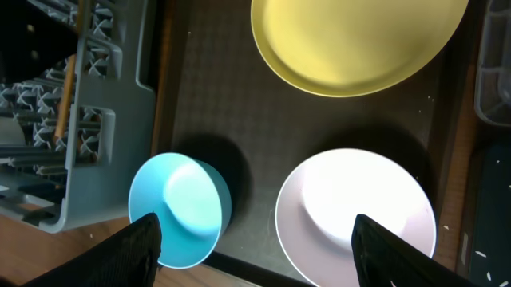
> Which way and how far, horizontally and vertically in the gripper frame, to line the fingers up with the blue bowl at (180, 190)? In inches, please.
Left: 3.5 inches / down: 4.5 inches.
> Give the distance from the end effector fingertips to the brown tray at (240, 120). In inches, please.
8.1 inches.
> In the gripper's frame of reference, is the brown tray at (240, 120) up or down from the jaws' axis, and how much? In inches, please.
Down: 1.1 inches.
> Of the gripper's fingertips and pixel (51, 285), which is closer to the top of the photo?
The gripper's fingertips.
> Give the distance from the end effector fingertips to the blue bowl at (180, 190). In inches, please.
9.4 inches.
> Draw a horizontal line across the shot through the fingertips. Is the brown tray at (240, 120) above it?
Yes.
